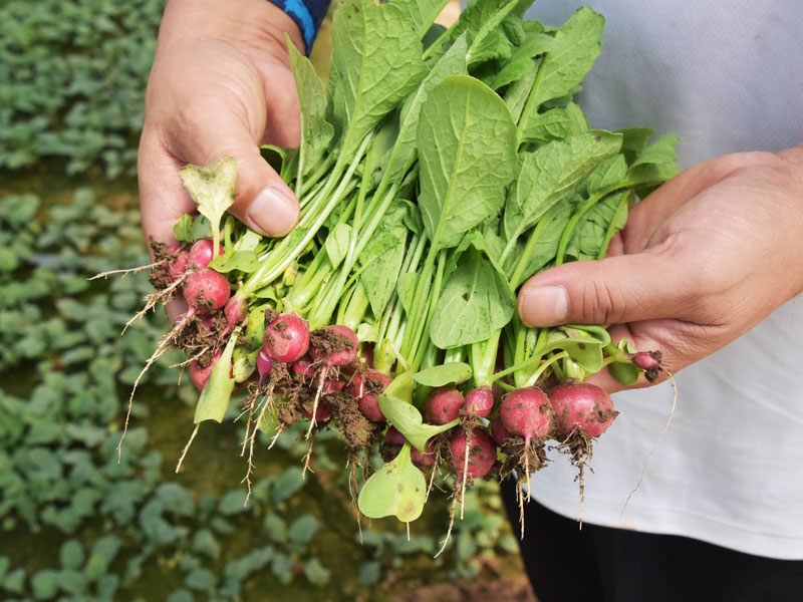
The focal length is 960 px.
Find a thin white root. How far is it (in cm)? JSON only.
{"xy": [145, 369], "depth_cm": 32.5}
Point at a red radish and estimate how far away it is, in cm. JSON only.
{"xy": [581, 409], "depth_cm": 33.0}
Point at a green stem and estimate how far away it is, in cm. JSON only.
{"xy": [307, 225], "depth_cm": 36.2}
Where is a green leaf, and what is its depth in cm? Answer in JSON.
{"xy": [463, 158], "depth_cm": 32.8}
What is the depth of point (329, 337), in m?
0.331
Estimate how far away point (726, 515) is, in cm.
42.2
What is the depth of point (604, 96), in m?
0.409
